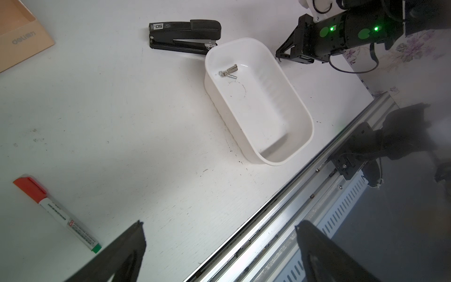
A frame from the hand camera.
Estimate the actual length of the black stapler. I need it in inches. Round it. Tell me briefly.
Probably 6 inches.
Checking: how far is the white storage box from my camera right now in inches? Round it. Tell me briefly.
I'd say 15 inches.
